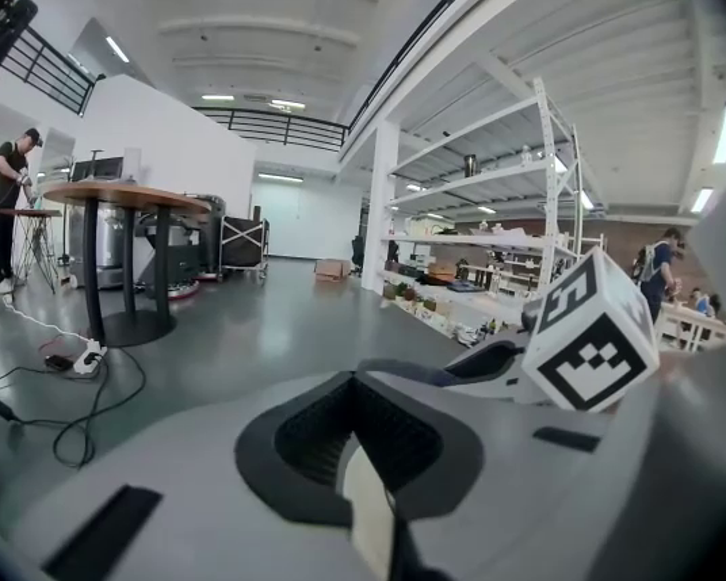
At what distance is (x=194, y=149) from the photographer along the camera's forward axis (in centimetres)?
207.0

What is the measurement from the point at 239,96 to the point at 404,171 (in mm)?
7227

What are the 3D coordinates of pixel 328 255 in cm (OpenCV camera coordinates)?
(-98.4, -100.4, 571.3)

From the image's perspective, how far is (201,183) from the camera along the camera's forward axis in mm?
2261

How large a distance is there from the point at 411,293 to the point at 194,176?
3566 mm

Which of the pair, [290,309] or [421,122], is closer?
[290,309]

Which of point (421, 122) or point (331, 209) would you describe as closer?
point (421, 122)

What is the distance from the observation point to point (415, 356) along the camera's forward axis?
3.732ft

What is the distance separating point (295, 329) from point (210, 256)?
1.625m

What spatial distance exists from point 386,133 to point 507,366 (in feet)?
9.929

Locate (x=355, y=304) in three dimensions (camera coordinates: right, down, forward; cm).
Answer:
(-7.3, 13.7, 204.0)

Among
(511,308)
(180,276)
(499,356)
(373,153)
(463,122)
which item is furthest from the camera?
(373,153)

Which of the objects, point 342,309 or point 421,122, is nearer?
point 342,309

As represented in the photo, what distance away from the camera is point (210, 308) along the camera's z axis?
4.462 feet

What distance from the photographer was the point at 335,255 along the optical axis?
18.955 ft

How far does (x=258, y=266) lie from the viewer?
2208 mm

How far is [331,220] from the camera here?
18.089 ft

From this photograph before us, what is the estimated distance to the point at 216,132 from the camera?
84.21 inches

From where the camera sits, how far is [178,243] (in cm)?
127.8

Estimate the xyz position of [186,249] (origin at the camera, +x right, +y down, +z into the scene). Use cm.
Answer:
(-154.2, -32.8, 140.2)

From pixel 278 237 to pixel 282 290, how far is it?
3.590 metres

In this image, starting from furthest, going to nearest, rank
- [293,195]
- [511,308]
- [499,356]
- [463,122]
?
1. [293,195]
2. [463,122]
3. [511,308]
4. [499,356]

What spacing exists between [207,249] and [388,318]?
2126 millimetres
